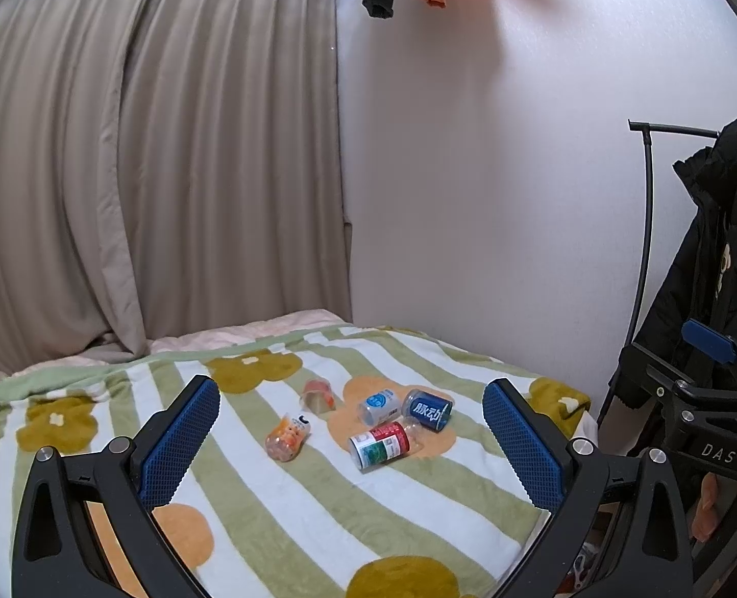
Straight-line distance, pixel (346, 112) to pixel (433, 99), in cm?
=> 49.9 cm
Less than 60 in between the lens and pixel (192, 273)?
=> yes
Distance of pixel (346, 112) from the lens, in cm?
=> 130.3 cm
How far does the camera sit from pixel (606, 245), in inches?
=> 26.4 in
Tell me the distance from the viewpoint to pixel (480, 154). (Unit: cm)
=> 90.1 cm
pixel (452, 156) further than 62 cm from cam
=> yes
